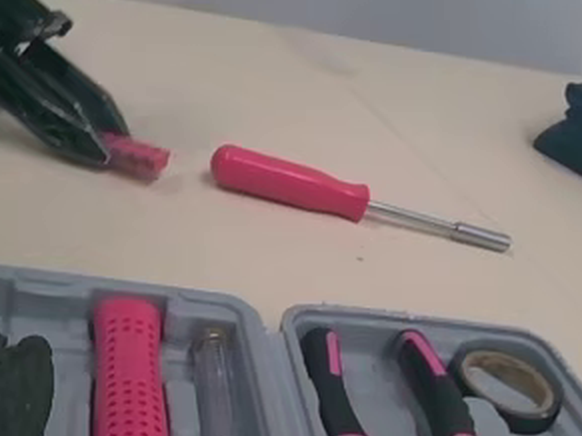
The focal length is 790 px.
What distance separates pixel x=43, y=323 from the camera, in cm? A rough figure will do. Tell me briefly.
The distance between the lens and pixel x=43, y=323 is 27 centimeters.
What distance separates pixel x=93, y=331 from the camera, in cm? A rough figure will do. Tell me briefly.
The distance between the lens and pixel x=93, y=331 is 27 centimeters.
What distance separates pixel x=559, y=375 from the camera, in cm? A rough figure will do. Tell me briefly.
The distance between the lens and pixel x=559, y=375 is 31 centimeters.
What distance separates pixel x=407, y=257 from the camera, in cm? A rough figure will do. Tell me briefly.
The distance between the lens and pixel x=407, y=257 is 41 centimeters.
